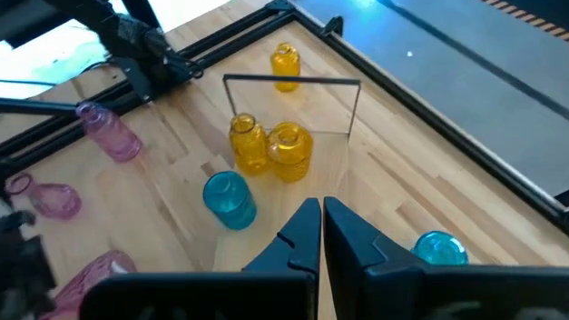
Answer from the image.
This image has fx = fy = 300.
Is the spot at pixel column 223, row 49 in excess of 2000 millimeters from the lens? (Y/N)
N
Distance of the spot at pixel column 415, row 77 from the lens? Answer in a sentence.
I'd say 1754 millimeters.
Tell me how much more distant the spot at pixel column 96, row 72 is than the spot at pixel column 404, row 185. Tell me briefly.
Just about 191 millimeters.
